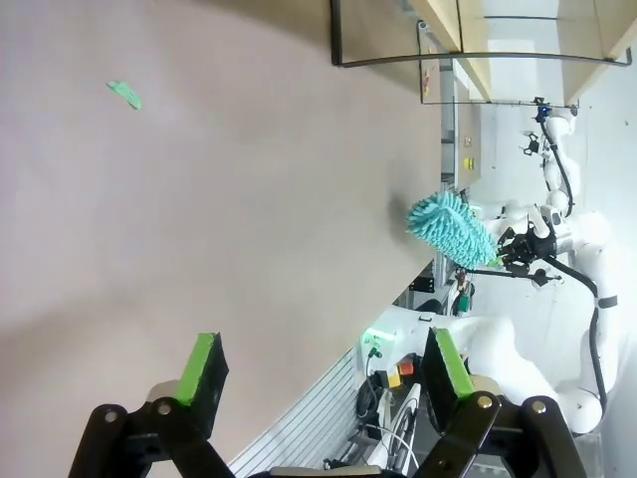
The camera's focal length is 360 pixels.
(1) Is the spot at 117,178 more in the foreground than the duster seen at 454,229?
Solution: Yes
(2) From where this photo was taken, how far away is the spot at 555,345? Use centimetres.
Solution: About 246.5 cm
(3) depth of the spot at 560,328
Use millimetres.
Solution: About 2422 mm
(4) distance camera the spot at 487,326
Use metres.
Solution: About 0.809 m
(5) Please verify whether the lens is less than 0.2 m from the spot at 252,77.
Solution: No
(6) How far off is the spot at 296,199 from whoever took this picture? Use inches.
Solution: About 15.1 in
